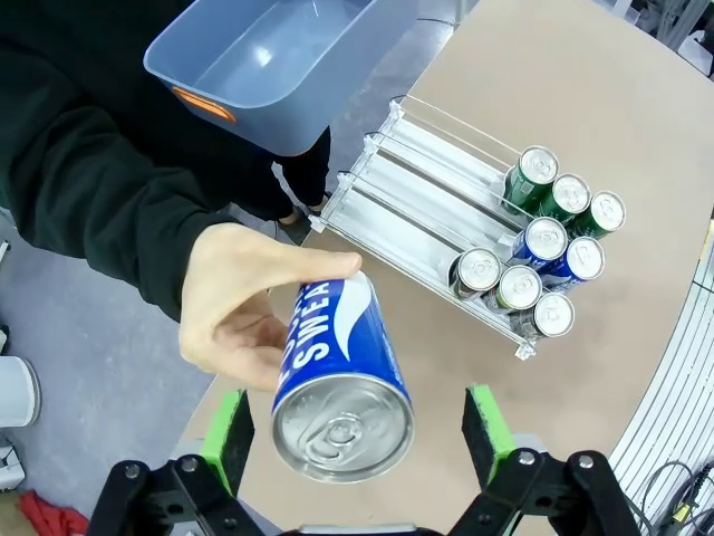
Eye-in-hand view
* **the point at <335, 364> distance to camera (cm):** 15
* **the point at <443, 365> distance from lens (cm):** 56
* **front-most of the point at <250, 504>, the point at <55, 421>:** point at <250, 504>
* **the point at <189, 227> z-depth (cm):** 25
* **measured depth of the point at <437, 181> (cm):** 60
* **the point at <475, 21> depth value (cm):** 65
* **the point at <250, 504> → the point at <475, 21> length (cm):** 95
